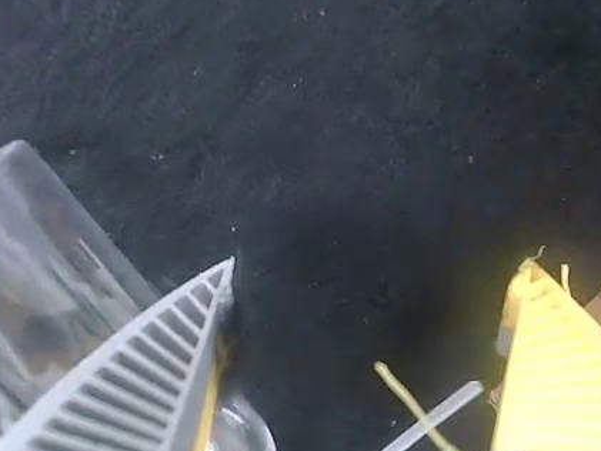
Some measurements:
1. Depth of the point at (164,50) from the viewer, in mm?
135 millimeters or so.
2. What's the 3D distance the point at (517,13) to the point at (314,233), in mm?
About 67 millimeters apart.
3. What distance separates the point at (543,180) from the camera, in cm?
Close to 15.5 centimeters.
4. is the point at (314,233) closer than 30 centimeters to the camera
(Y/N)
Y
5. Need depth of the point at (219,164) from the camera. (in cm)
Looks like 14.4 centimeters.
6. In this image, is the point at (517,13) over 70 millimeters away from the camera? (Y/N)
Y
